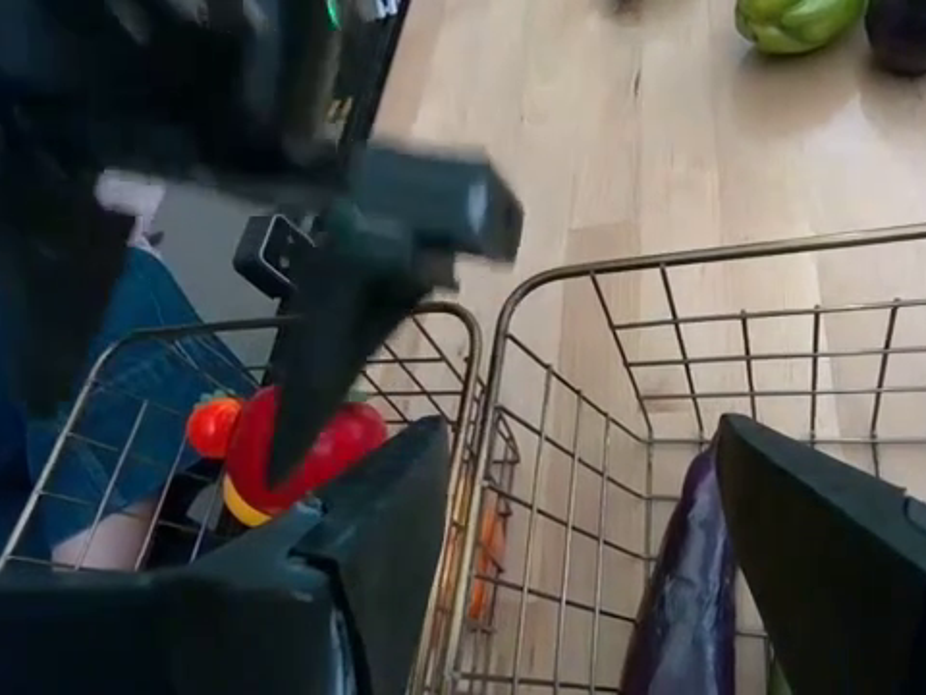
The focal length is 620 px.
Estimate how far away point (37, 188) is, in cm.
16.9
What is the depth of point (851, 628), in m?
0.069
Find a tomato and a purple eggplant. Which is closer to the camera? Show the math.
Tomato: at (215, 416), depth ~ 33.6 cm
Purple eggplant: at (681, 647), depth ~ 23.5 cm
Comparison: 23.5 < 33.6
Closer: purple eggplant
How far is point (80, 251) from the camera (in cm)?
18.2
